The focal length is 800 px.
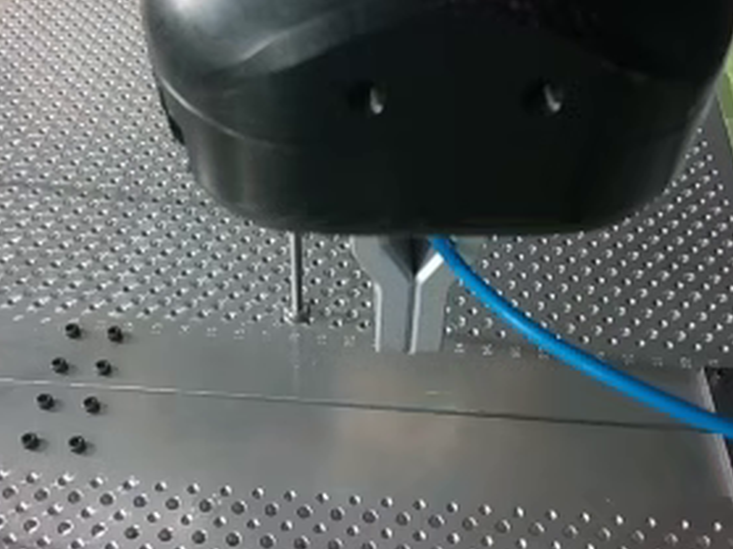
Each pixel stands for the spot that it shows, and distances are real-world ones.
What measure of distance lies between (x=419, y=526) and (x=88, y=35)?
62.3 centimetres

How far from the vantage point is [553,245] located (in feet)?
2.149

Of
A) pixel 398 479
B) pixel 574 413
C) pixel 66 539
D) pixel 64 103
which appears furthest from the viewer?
pixel 64 103

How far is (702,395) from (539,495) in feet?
0.485

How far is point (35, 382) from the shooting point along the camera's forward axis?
0.540m

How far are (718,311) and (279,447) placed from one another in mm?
348

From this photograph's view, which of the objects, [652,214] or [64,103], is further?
[64,103]

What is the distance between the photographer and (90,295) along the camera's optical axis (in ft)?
1.952

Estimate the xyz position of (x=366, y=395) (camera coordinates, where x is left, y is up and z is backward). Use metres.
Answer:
(0.000, -0.083, -0.547)

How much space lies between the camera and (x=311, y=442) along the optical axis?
20.49 inches

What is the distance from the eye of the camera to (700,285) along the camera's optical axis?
631 mm

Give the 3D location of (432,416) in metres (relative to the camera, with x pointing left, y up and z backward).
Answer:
(-0.044, -0.096, -0.539)

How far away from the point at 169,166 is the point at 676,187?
1.461 feet

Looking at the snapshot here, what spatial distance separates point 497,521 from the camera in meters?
0.487

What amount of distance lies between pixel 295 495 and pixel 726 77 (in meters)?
0.632

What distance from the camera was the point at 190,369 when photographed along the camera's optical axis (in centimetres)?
55.4

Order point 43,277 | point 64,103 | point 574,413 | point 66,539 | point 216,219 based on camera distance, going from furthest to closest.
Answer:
point 64,103
point 216,219
point 43,277
point 574,413
point 66,539

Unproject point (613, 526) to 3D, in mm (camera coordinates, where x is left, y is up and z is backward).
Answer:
(-150, -154, -488)

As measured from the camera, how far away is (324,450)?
517 millimetres

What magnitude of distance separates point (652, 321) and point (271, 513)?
31.6 cm

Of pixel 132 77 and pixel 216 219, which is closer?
pixel 216 219

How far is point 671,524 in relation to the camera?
1.615ft

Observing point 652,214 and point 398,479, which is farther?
point 652,214
